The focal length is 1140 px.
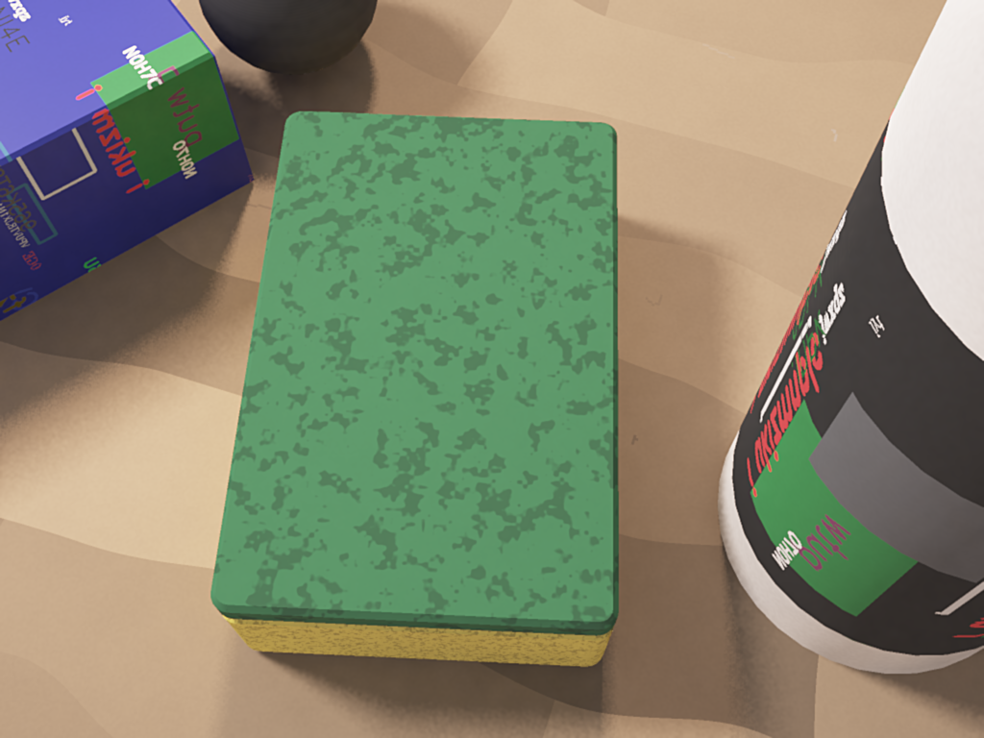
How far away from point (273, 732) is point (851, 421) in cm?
11.4

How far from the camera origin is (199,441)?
22.3 centimetres

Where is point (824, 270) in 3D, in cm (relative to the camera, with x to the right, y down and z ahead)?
(4.3, -1.3, 14.9)

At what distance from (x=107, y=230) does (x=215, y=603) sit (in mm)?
92

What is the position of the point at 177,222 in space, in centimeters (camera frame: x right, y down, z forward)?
(-6.8, -3.1, 24.4)

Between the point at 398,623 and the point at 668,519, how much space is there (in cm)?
6.1

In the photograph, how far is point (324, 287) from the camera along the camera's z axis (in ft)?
0.67

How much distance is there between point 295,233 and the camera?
0.21 m

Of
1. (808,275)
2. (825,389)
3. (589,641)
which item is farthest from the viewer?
(808,275)

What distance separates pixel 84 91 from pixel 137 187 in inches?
0.96

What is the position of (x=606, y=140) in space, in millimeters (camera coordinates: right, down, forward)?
(22, -44, 218)

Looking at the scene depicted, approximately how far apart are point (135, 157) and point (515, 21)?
0.325ft

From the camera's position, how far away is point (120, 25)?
0.711 feet

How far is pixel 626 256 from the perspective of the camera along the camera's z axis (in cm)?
24.2

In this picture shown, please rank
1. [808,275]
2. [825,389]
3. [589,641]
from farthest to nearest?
[808,275] > [589,641] > [825,389]

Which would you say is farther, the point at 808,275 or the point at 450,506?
the point at 808,275

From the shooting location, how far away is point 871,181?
130 mm

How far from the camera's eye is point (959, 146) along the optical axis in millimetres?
106

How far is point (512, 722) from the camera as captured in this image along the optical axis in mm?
199

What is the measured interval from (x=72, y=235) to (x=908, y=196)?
0.17m

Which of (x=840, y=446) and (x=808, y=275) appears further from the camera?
(x=808, y=275)

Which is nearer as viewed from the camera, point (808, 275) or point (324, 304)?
point (324, 304)

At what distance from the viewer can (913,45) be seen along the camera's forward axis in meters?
0.27
